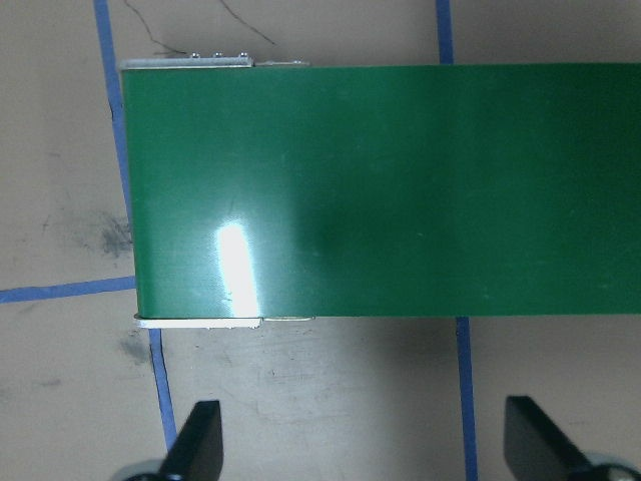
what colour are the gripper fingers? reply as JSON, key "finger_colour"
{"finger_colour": "black"}
Check: the belt located at (381, 191) nearer than 19cm to camera? Reply YES or NO.
NO
Depth to pixel (138, 422), please. In centimeters, please. Leave out the unit.
37.5
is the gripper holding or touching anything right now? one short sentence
No, the gripper is open with nothing between its fingers.
Give me the direct distance from pixel (193, 382) to the belt located at (381, 191). In centimeters, please. Leave out the unit.
21.9
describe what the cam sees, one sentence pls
An empty green conveyor-like strip with metal pieces along its edges runs in from the right over a scuffed pale surface marked with blue tape, with two dark gripper fingers at the bottom of the frame.
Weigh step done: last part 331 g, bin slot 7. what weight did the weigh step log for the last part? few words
331 g
